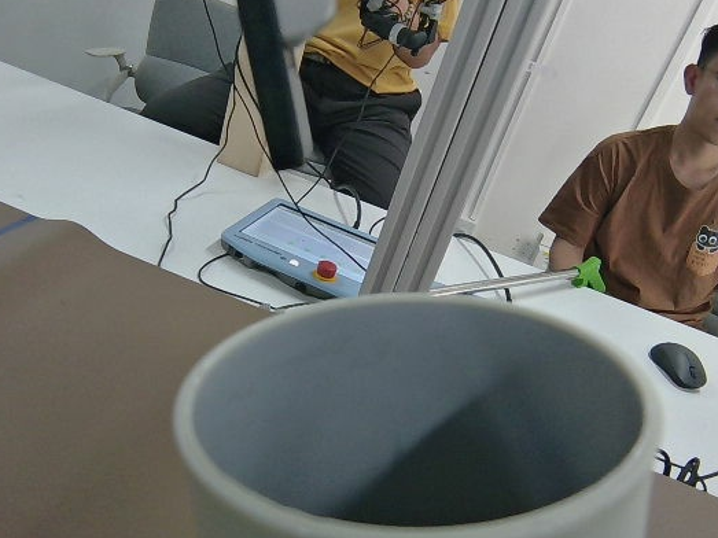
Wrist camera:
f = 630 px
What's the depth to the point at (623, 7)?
218.1 centimetres.
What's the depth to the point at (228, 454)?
12.7 centimetres.
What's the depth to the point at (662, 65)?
222.2 centimetres.
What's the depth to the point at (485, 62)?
50.0 centimetres.
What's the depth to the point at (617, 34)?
221.9 centimetres.
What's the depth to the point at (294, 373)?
14.1 centimetres.
